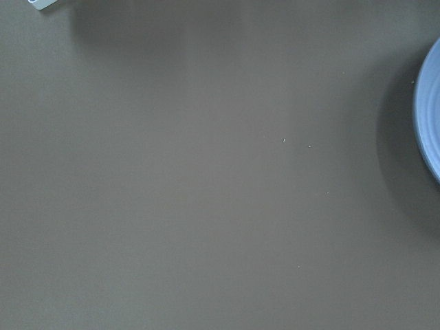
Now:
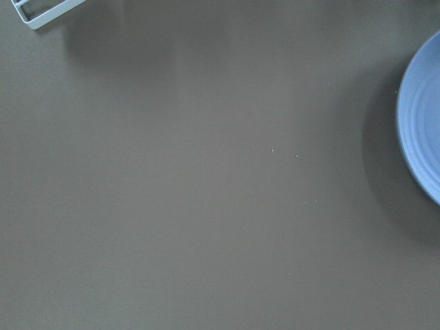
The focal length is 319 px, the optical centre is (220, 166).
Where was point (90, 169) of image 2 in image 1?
[95, 155]
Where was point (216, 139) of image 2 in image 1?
[226, 127]
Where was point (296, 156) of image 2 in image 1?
[308, 146]
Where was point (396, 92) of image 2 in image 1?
[413, 82]
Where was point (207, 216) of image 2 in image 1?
[216, 207]
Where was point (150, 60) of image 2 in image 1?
[159, 43]
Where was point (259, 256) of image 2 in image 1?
[268, 248]
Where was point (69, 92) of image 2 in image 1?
[75, 75]
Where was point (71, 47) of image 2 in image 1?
[78, 29]
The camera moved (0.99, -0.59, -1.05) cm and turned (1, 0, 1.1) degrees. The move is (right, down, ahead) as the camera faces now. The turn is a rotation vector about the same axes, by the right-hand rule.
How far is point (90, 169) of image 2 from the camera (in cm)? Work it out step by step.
In image 1: (95, 155)
Lens distortion: small
Corrected for the turn = (95, 155) rotated by (-1, 0, -1.1) degrees = (95, 163)
Parallax in y = 163 − 169 = -6 px, too small to triangulate
Depth ≈ 34.1 cm
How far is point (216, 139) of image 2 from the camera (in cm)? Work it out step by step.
In image 1: (226, 127)
Lens distortion: small
Corrected for the turn = (226, 127) rotated by (-1, 0, -1.1) degrees = (225, 133)
Parallax in x = 225 − 216 = 9 px, too small to triangulate
Depth ≈ 34.4 cm
